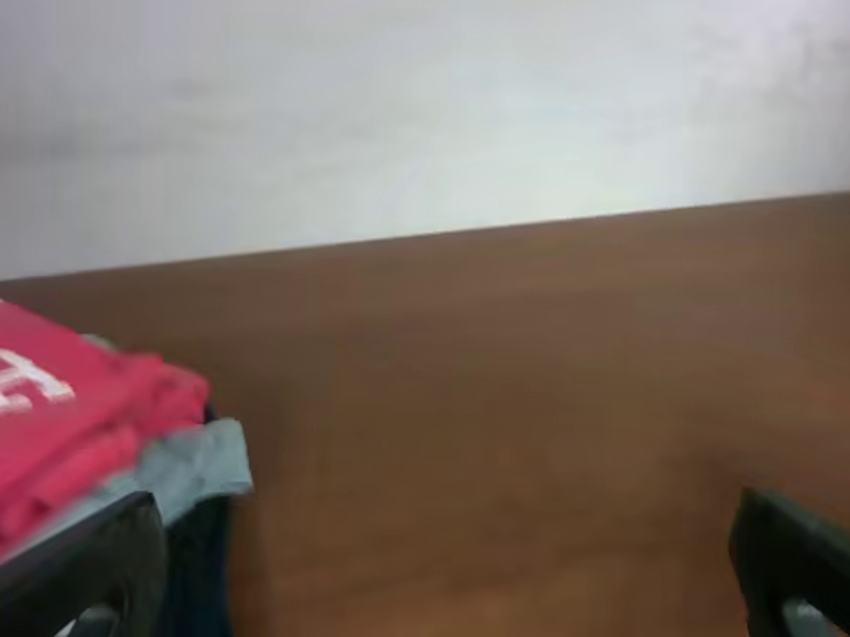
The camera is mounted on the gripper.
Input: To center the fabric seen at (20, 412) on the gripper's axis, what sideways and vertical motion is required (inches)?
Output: Shift 7.5 inches to the left and 3.1 inches down.
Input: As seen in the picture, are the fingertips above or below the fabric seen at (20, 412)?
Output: In the picture, the fingertips are below the fabric seen at (20, 412).
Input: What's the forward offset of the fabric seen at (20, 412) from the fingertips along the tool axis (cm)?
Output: Still 13.8 centimeters.
